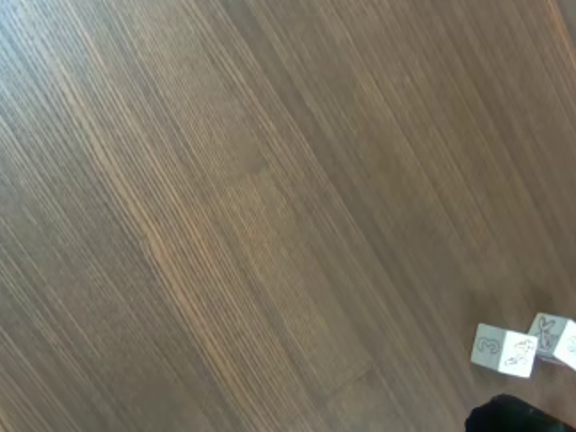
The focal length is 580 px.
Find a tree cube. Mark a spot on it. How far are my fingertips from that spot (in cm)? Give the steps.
Where the fingertips would meet: at (199, 428), depth ≈ 9.5 cm
Tree cube: at (564, 338), depth ≈ 42.4 cm
Ahead = object depth - fingertip depth = 42.4 - 9.5 = 32.9 cm
Right of the fingertips ≈ 26.7 cm
Down from the fingertips ≈ 5.1 cm
Distance = sqrt(ahead^2 + right^2 + down^2) = sqrt(32.9^2 + 26.7^2 + 5.1^2) = 42.7 cm
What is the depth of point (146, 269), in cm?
36.1
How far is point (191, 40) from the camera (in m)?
0.368
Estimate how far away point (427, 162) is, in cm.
42.3
